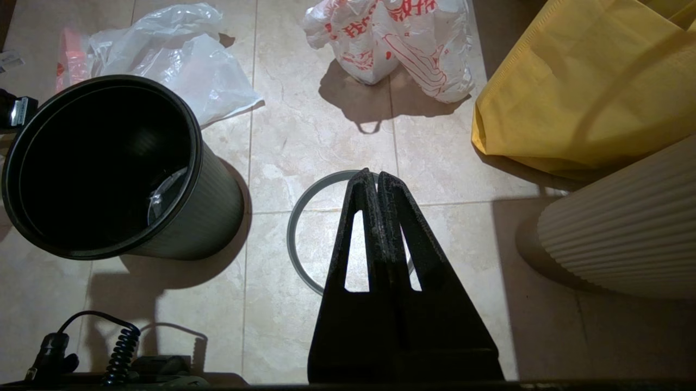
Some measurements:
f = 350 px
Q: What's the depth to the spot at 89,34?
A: Approx. 80.7 centimetres.
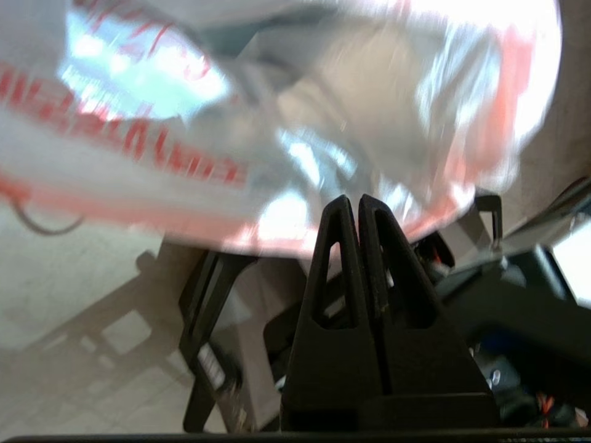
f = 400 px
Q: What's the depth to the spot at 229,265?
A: Approx. 45.1 centimetres.
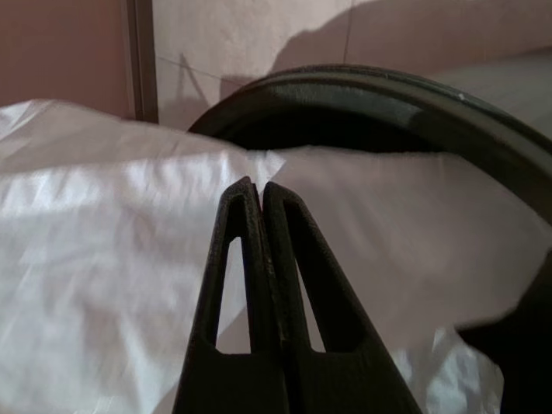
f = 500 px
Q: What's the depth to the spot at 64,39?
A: Approx. 57.8 centimetres.
